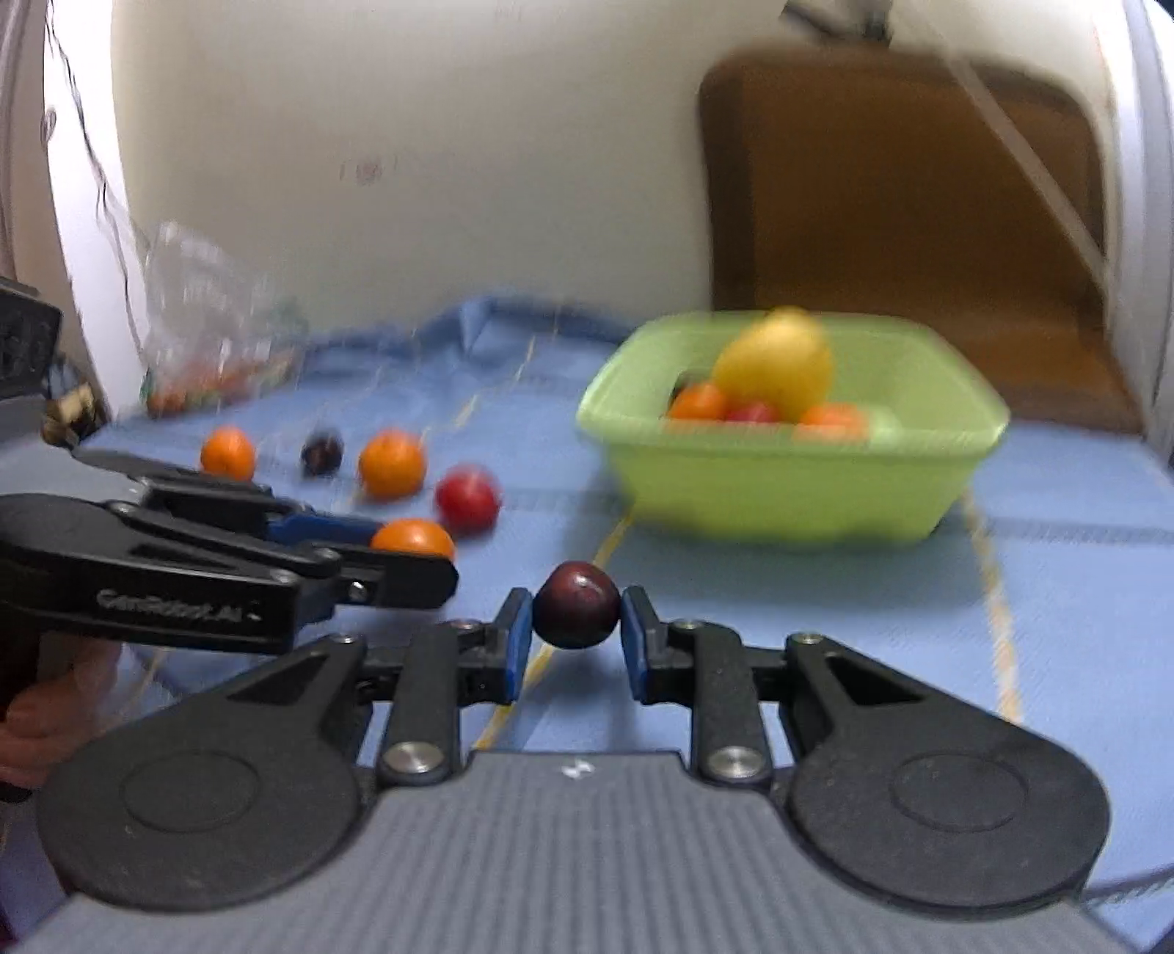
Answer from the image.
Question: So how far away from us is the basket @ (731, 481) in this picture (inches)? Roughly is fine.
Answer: 8 inches

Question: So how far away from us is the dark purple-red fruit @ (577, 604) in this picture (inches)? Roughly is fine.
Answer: 6 inches

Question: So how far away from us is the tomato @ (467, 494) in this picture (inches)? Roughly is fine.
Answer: 9 inches

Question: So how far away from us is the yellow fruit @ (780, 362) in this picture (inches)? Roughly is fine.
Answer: 10 inches

